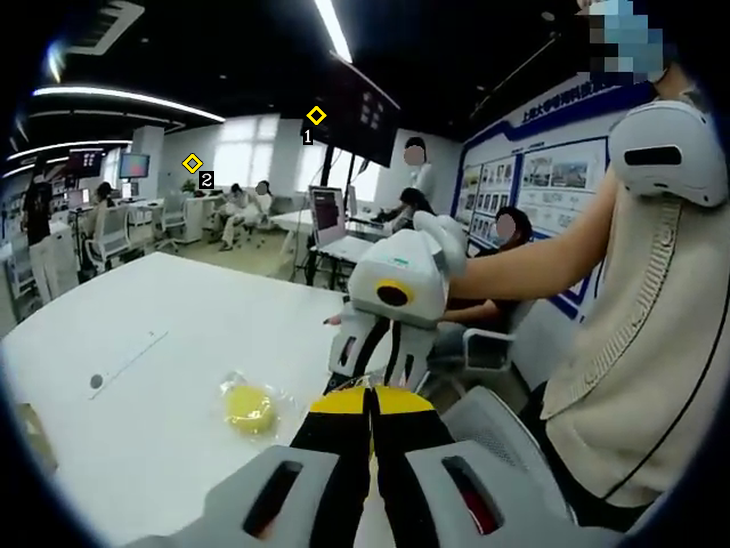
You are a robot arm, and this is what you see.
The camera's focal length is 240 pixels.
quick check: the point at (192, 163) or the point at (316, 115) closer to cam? the point at (316, 115)
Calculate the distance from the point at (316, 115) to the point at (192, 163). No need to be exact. 576cm
